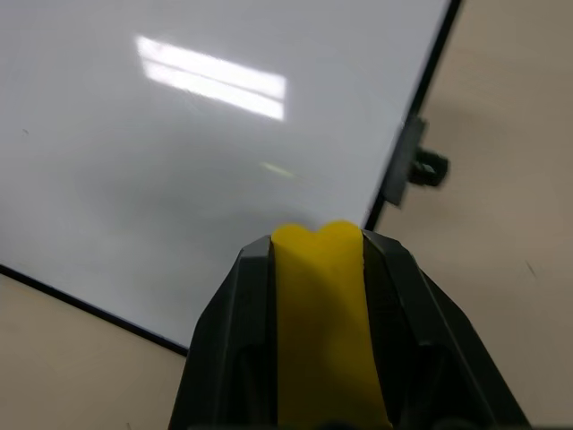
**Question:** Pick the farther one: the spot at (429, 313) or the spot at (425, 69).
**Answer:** The spot at (425, 69).

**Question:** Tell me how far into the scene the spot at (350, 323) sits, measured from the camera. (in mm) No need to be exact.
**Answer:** 86 mm.

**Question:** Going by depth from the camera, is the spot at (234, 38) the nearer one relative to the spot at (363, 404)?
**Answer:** No.

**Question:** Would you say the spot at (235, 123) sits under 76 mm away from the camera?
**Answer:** No.

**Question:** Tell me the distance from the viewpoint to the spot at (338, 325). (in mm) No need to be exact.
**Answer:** 87 mm.

